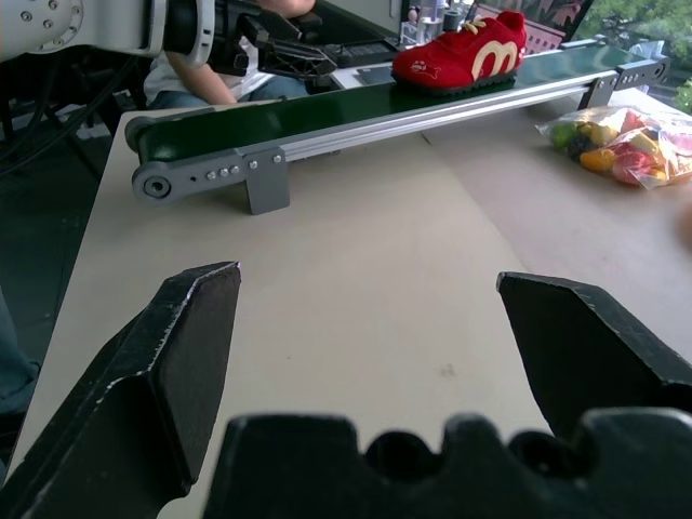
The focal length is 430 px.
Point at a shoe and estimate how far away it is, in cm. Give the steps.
Location: (481, 54)
Opposite edges: (395, 79), (526, 39)
Span in the image = sqrt((526 - 395)**2 + (79 - 39)**2) = 137 px
Physical span ~ 16.1 cm
Depth = focal length * physical span / span in the image = 430 * 16.1 / 137 = 50.5 cm
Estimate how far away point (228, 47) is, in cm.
40.4
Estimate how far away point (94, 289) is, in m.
0.347
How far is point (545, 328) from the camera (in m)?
0.085
